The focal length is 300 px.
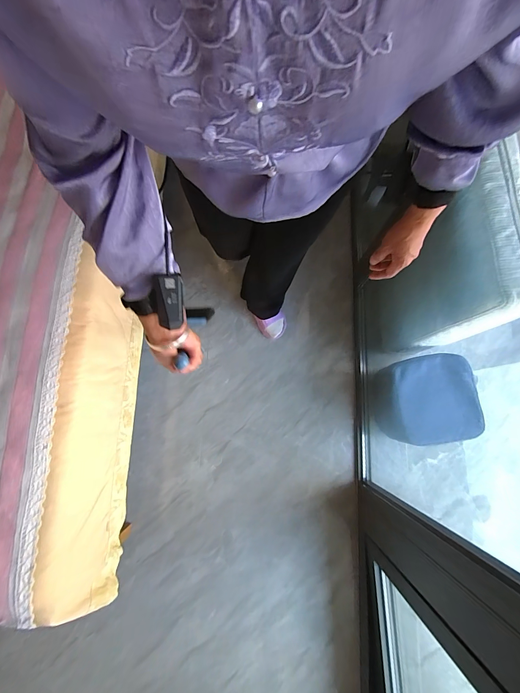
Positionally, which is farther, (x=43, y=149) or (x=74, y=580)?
(x=74, y=580)

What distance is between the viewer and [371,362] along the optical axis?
3.885ft

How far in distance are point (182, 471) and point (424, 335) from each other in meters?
0.940

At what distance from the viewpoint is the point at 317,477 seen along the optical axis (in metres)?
1.131

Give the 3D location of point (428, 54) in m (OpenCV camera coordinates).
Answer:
(0.096, -0.167, 0.173)

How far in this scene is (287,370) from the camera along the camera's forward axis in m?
1.234

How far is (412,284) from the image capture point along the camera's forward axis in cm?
92.9

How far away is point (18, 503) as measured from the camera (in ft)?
2.144

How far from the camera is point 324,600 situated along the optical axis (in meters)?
1.044

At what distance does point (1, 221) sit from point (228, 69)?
37.08 inches

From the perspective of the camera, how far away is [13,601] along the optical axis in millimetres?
621

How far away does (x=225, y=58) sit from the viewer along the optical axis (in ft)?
0.561

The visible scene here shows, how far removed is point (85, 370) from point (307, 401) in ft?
2.575

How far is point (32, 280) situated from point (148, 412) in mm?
611

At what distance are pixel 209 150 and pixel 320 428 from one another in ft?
3.583

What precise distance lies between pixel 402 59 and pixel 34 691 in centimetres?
176.4

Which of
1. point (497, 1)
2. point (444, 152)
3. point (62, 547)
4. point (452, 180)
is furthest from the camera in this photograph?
point (62, 547)

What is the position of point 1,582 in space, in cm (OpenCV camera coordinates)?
(-53.2, 48.9, 62.1)

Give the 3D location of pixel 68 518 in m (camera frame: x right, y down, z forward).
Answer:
(-0.449, 0.406, 0.706)

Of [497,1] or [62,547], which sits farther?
[62,547]

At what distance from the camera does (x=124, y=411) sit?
926mm

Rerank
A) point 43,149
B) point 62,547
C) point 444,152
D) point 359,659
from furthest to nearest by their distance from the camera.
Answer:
point 359,659 → point 62,547 → point 444,152 → point 43,149

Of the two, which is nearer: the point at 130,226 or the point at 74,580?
the point at 130,226
